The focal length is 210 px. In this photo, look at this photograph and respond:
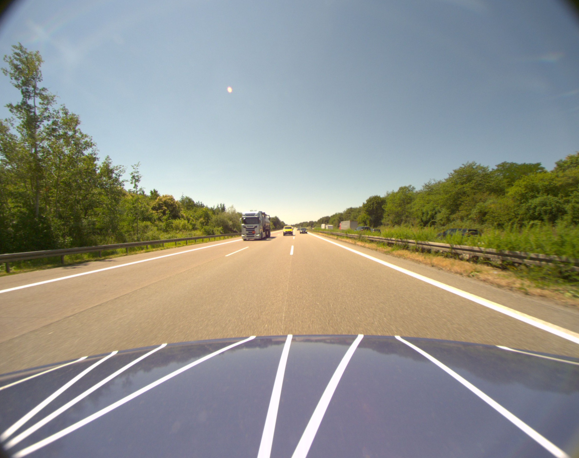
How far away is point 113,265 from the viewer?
1045 cm

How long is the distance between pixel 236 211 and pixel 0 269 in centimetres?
4151

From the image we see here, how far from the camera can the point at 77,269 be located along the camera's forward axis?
942cm

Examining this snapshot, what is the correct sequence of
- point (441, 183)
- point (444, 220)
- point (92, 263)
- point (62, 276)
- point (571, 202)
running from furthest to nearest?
point (441, 183) → point (444, 220) → point (571, 202) → point (92, 263) → point (62, 276)

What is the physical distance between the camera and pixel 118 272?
8.65m

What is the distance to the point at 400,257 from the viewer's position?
10.4 meters

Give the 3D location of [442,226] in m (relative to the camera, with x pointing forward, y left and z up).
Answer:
(40.15, -29.43, 0.50)

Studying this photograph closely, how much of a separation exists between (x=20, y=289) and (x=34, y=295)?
4.60ft

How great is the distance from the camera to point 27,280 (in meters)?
7.55

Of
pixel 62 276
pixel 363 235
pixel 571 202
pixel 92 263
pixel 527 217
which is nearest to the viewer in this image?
pixel 62 276

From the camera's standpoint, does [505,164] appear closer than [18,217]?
No

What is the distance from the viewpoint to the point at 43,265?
36.2ft

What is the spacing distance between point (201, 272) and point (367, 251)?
33.7 ft

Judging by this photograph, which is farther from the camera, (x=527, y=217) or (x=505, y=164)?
(x=505, y=164)

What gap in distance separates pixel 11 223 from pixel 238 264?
13058 mm

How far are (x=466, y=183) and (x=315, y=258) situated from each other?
44664 millimetres

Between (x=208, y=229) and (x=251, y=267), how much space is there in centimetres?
3032

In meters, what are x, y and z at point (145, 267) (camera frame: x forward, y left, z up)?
(9.69, 6.67, -1.78)

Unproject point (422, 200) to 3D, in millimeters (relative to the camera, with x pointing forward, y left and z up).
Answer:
(48830, -31179, 6658)

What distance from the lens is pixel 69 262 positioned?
1237cm

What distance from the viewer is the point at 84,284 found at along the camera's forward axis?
22.1 ft

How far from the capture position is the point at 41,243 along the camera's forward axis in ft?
40.6

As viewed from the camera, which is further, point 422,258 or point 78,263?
point 78,263
